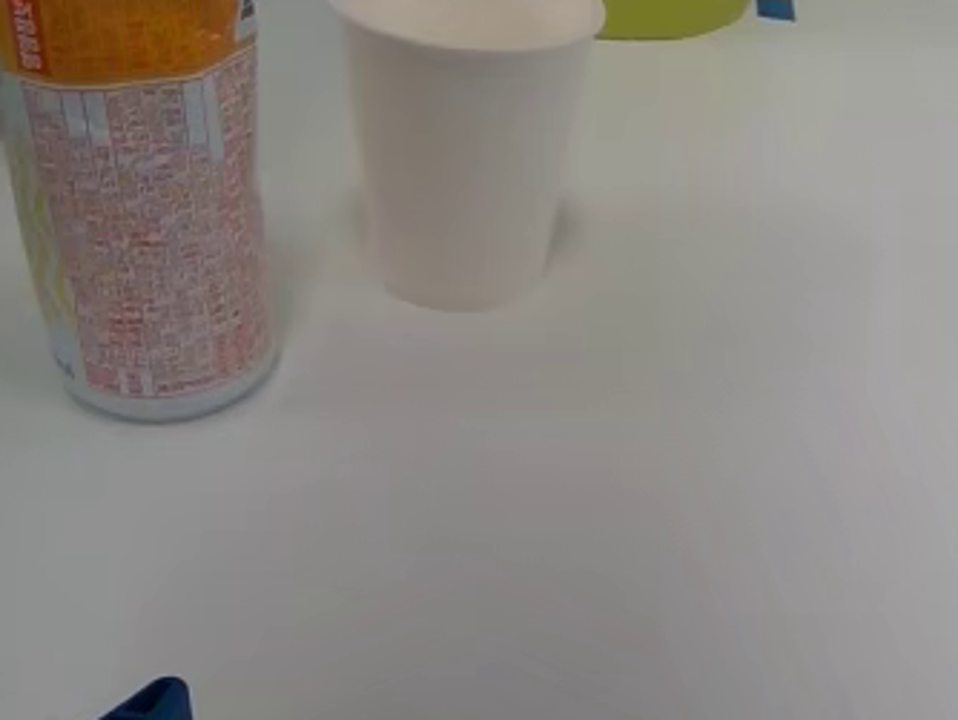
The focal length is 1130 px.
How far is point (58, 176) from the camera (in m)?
0.23
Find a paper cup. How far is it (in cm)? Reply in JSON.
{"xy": [466, 124], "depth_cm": 27.9}
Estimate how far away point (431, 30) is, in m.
0.32
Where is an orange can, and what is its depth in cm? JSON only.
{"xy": [116, 101], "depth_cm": 21.9}
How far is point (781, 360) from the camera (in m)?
0.32
